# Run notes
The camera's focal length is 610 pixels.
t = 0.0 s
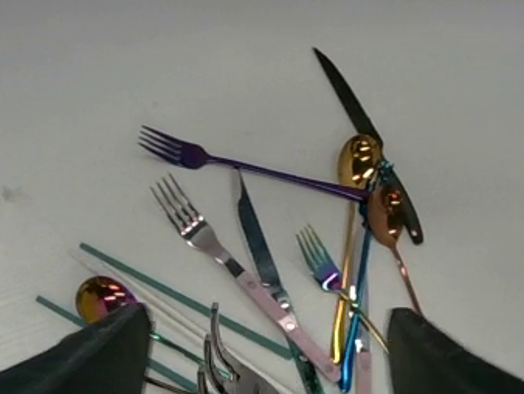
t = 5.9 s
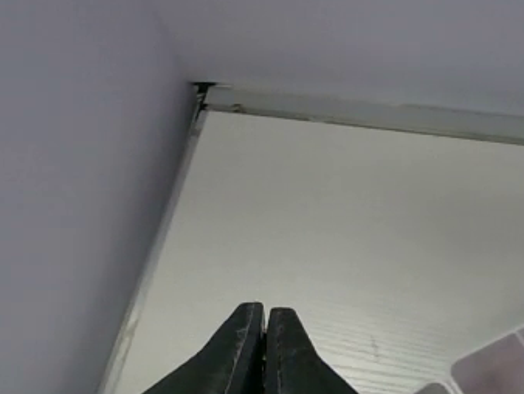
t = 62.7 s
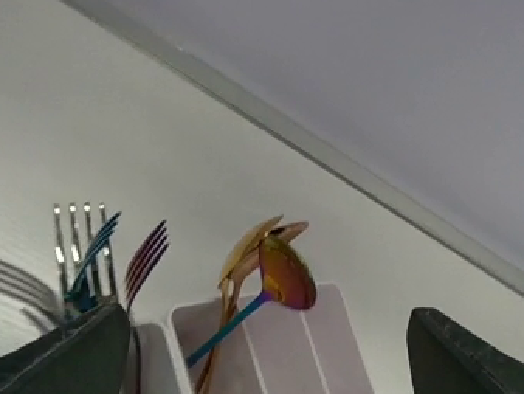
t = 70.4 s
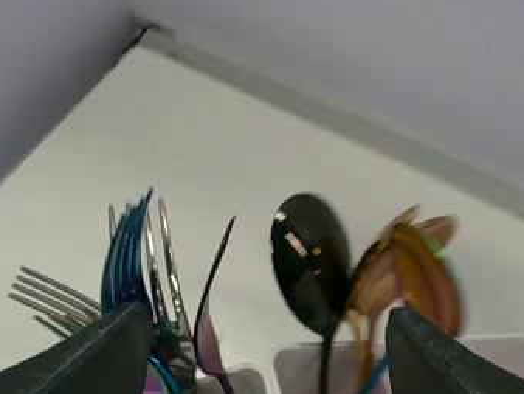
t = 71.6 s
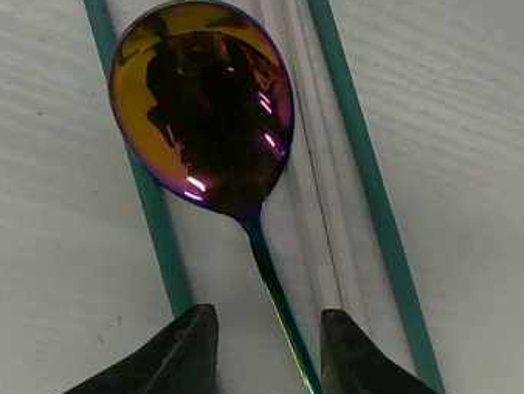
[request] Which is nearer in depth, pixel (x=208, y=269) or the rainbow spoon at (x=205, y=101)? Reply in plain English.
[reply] Comparing pixel (x=208, y=269) and the rainbow spoon at (x=205, y=101), the smaller distance from the camera belongs to the rainbow spoon at (x=205, y=101).
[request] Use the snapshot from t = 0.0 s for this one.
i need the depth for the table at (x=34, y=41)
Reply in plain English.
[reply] Measured from the camera, the table at (x=34, y=41) is 52.5 centimetres away.
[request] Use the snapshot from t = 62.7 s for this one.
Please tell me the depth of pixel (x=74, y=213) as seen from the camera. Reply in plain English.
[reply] The z-distance from the camera to pixel (x=74, y=213) is 44.4 centimetres.
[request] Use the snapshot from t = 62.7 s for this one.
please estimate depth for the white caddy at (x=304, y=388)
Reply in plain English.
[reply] The white caddy at (x=304, y=388) has a depth from the camera of 36.6 centimetres.
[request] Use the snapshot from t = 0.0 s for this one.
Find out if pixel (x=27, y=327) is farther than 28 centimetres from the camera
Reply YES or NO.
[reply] YES
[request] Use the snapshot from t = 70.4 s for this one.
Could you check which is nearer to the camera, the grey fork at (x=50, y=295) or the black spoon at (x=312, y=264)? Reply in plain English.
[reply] Of the grey fork at (x=50, y=295) and the black spoon at (x=312, y=264), the one in front from the camera's view is the black spoon.
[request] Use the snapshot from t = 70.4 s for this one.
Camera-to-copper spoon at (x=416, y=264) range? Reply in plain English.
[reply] From where the picture was taken, the copper spoon at (x=416, y=264) is about 19.8 centimetres away.
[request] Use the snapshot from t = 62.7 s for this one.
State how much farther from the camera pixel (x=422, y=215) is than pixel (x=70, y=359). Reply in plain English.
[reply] Along the optical axis, pixel (x=422, y=215) is offset behind pixel (x=70, y=359) by 46.2 centimetres.
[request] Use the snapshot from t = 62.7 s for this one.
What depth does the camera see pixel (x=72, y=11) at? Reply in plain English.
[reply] Relative to the camera, pixel (x=72, y=11) sits at a depth of 50.9 centimetres.
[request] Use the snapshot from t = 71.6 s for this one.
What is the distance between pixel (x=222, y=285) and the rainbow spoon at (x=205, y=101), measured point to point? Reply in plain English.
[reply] The direct distance between pixel (x=222, y=285) and the rainbow spoon at (x=205, y=101) works out to 5.6 centimetres.
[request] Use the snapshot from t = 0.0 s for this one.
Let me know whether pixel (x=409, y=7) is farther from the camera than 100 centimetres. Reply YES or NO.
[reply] NO
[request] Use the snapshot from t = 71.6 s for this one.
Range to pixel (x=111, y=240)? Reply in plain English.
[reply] The distance from the camera to pixel (x=111, y=240) is 15.5 centimetres.
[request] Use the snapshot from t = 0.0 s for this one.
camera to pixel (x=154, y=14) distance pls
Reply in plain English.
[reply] Seen from the camera, pixel (x=154, y=14) lies at a depth of 56.7 centimetres.
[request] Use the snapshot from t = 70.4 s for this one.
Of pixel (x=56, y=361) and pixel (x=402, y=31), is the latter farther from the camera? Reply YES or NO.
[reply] YES
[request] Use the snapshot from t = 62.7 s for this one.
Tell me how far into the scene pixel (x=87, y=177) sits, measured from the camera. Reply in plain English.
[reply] From where the picture was taken, pixel (x=87, y=177) is about 45.9 centimetres away.
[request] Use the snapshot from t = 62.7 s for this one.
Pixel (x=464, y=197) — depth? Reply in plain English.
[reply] Pixel (x=464, y=197) has a depth from the camera of 55.6 centimetres.
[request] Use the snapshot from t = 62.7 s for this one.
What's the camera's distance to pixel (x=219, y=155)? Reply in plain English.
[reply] In camera coordinates, pixel (x=219, y=155) has a depth of 51.0 centimetres.
